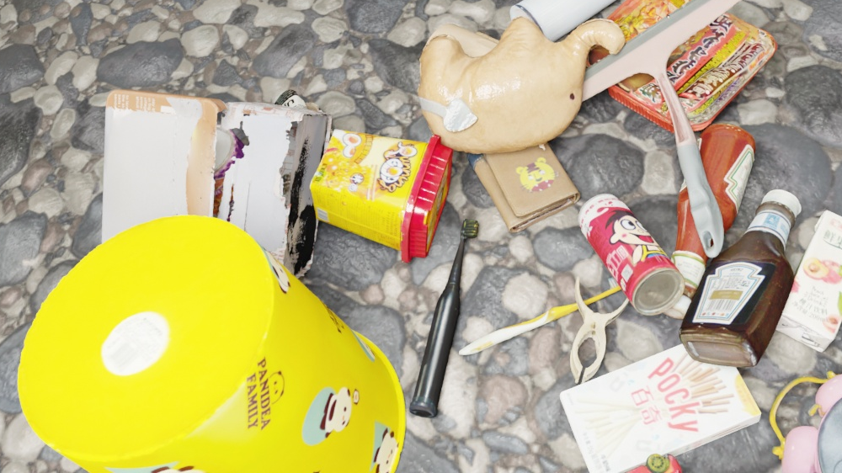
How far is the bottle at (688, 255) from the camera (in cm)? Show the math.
Opposite edges: (736, 126), (667, 316)
Actual span: about 20.2 cm
Span in the image = sqrt((736 - 667)^2 + (316 - 126)^2) = 202 px
Focal length: about 770 px
Distance = focal length * actual span / span in the image = 770 * 20.2 / 202 = 77.0 cm
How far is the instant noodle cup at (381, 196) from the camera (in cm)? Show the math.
Opposite edges: (310, 189), (449, 189)
Actual span: about 14.4 cm
Span in the image = 449 - 310 = 139 px
Distance = focal length * actual span / span in the image = 770 * 14.4 / 139 = 79.8 cm
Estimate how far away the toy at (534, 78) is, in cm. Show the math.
Opposite edges: (423, 48), (621, 48)
Actual span: about 21.2 cm
Span in the image = 621 - 423 = 198 px
Distance = focal length * actual span / span in the image = 770 * 21.2 / 198 = 82.4 cm
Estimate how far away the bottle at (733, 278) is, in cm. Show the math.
Opposite edges: (788, 191), (712, 364)
Actual span: about 17.5 cm
Span in the image = sqrt((788 - 712)^2 + (364 - 191)^2) = 189 px
Distance = focal length * actual span / span in the image = 770 * 17.5 / 189 = 71.3 cm
